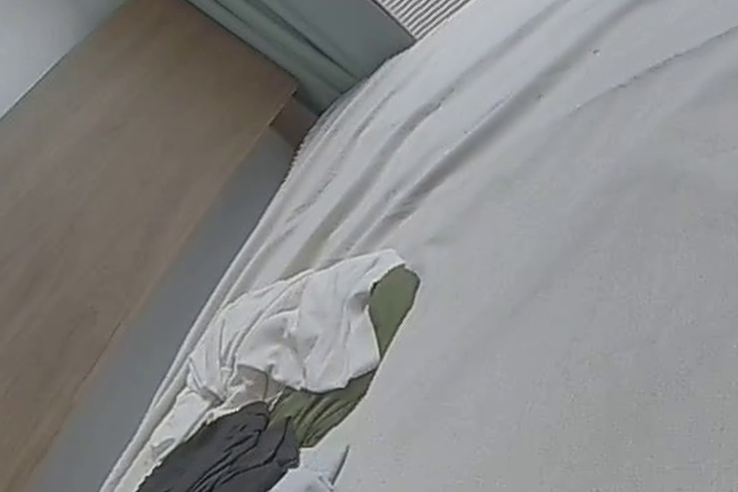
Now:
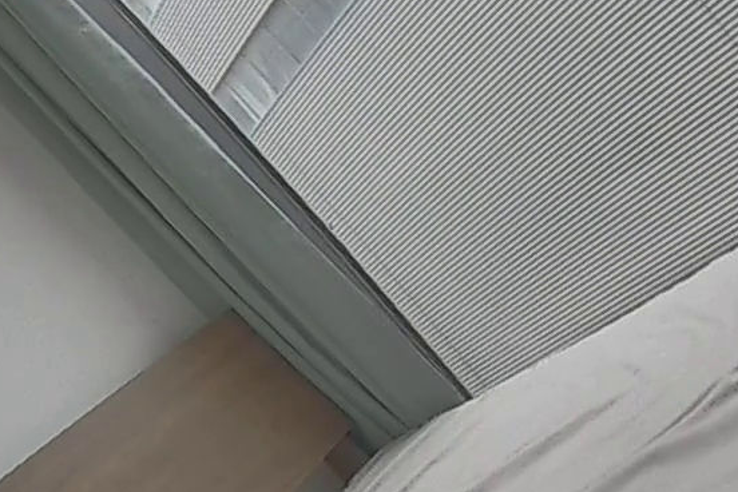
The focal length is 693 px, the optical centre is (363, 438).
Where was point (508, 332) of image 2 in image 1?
out of view
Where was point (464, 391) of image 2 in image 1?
[414, 34]
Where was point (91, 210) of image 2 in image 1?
out of view
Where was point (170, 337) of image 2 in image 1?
[95, 15]
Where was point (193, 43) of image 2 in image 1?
out of view
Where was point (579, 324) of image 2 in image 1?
out of view
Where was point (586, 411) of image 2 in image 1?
out of view
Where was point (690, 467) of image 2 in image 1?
out of view
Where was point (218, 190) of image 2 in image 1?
out of view
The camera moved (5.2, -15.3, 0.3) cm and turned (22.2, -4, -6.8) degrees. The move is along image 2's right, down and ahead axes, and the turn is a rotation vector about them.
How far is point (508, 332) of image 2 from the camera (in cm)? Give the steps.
In image 1: out of view, so can't triangulate
Depth ~ 138.4 cm
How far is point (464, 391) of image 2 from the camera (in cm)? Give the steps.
In image 1: (414, 34)
Lens distortion: too large to triangulate
Depth ~ 148.9 cm
